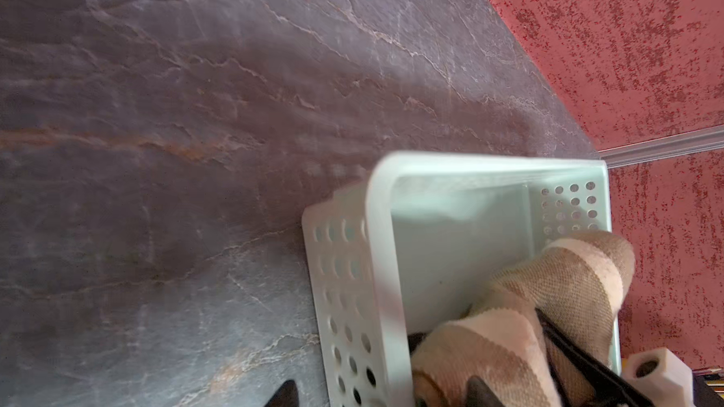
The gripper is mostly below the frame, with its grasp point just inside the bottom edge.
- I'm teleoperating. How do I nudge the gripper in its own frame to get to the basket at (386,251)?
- 0.1 centimetres to the right, 3.8 centimetres up, 2.5 centimetres forward.
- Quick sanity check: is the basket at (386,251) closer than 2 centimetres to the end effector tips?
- No.
